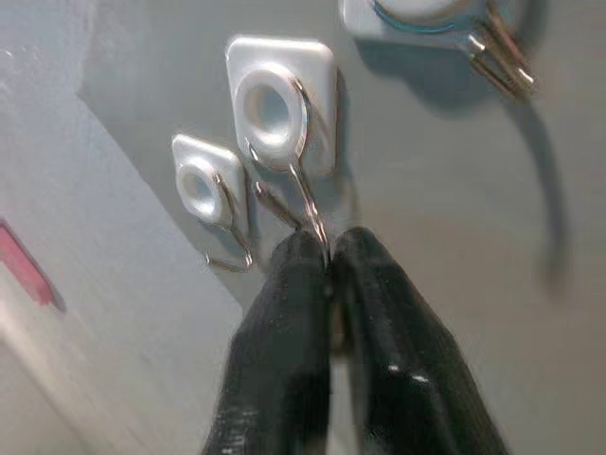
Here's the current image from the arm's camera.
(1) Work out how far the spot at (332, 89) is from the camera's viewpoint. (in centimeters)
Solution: 10.6 cm
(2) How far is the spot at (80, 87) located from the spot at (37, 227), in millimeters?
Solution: 251 mm
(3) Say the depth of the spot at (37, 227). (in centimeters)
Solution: 39.8 cm
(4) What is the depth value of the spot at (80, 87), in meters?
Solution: 0.215 m
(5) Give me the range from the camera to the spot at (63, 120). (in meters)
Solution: 0.251 m
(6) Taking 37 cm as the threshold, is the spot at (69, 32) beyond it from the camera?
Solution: no
